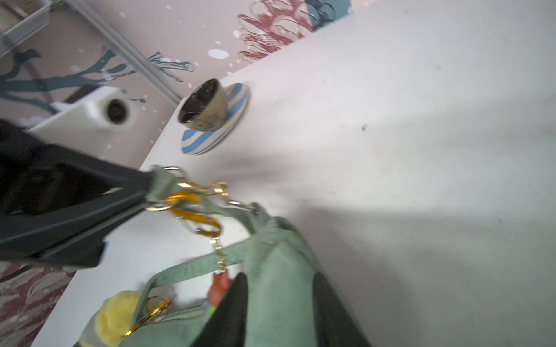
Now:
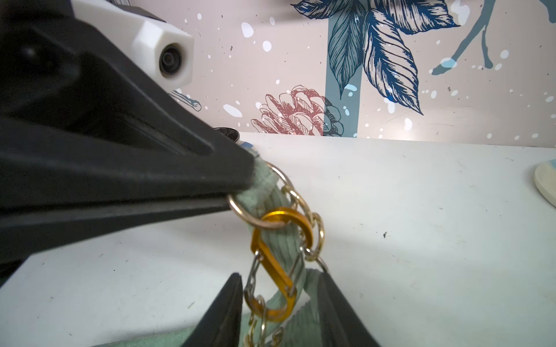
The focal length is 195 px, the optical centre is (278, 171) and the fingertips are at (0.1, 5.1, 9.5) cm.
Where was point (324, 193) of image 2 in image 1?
[307, 108]
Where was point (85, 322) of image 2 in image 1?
[168, 256]
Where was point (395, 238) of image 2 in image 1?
[376, 125]
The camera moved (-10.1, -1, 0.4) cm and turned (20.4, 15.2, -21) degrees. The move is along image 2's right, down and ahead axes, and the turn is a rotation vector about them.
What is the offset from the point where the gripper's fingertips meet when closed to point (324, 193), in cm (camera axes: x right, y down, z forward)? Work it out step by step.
Same point in image 1: (307, 108)
Lens distortion: small
With the camera's turn undone = (307, 108) rotated by (-20.4, -15.2, 21) degrees = (263, 183)
Parallax in x = 263 − 324 = -61 px
Pixels from centre = 263 − 278 = -15 px
Depth = (focal length × move right − pixels from centre × move ahead) ÷ parallax = (195 × (-10.1) − (-15) × 0.4) ÷ (-61) = (-1969.5 − (-6)) ÷ (-61) = -1963.5 ÷ (-61) = 32.2 cm
Right of the camera ≈ 7.5 cm
Down from the camera ≈ 3.4 cm
From the fingertips = (right, down, depth) − fingertips = (7.5, 3.4, 32.2) − (0.1, 5.1, 9.5) = (7.4, -1.7, 22.7) cm
Between the fingers? no
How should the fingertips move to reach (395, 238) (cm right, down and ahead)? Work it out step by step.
Same point in image 1: (376, 125)
Lens distortion: small
With the camera's turn undone = (376, 125) rotated by (-20.4, -15.2, 21) degrees = (315, 221)
Parallax in x = 315 − 395 = -80 px
Pixels from centre = 315 − 278 = 37 px
Depth = (focal length × move right − pixels from centre × move ahead) ÷ parallax = (195 × (-10.1) − 37 × 0.4) ÷ (-80) = (-1969.5 − 14.8) ÷ (-80) = -1984.3 ÷ (-80) = 24.8 cm
Right of the camera ≈ 14.9 cm
Down from the camera ≈ 7.9 cm
From the fingertips = (right, down, depth) − fingertips = (14.9, 7.9, 24.8) − (0.1, 5.1, 9.5) = (14.8, 2.8, 15.3) cm
Between the fingers? no
